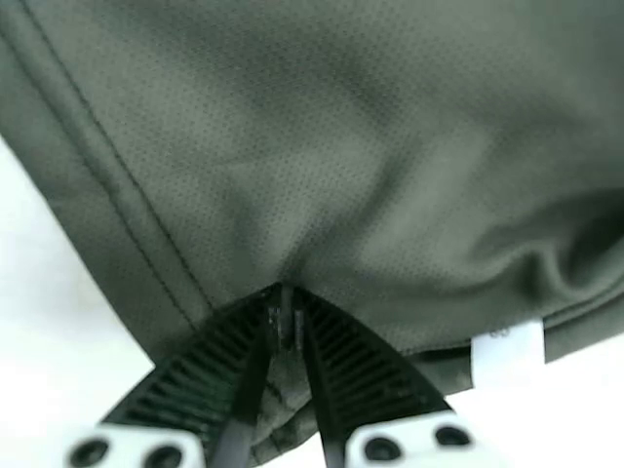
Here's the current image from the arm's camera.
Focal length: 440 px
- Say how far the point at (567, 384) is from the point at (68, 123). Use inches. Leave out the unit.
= 6.3
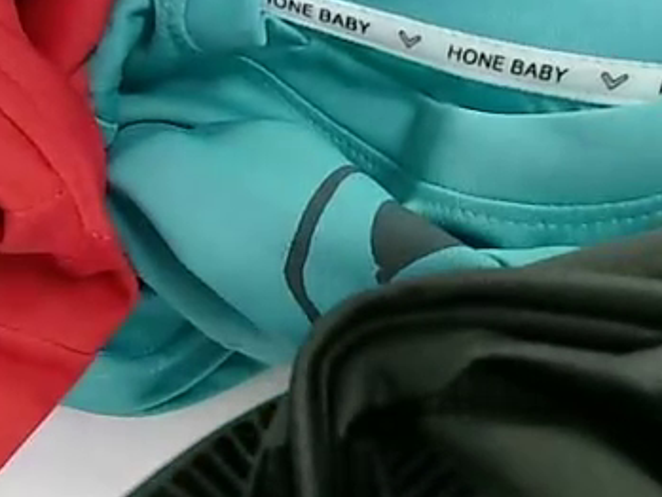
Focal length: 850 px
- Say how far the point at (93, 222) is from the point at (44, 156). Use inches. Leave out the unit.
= 0.7
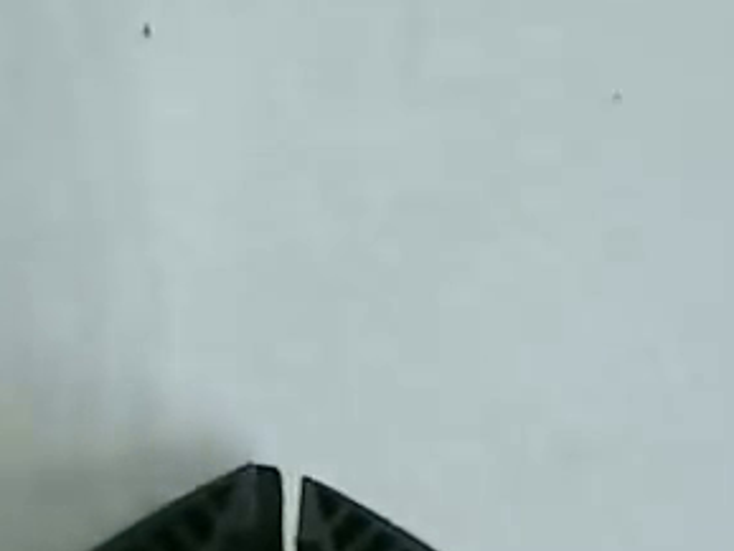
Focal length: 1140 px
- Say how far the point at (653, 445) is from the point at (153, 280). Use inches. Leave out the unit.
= 2.8
